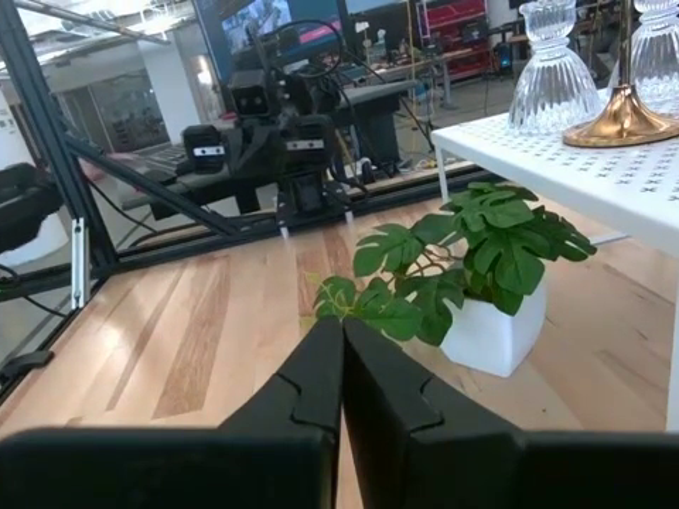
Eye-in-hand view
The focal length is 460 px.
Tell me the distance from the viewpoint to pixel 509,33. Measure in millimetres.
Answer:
3738 mm
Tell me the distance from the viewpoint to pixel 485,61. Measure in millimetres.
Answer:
3773 mm
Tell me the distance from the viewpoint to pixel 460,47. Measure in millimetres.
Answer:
3682 mm
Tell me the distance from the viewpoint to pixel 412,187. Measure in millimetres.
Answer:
785 mm
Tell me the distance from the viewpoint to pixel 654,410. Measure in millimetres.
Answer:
298 mm
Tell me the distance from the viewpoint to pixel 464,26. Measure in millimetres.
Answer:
3648 mm
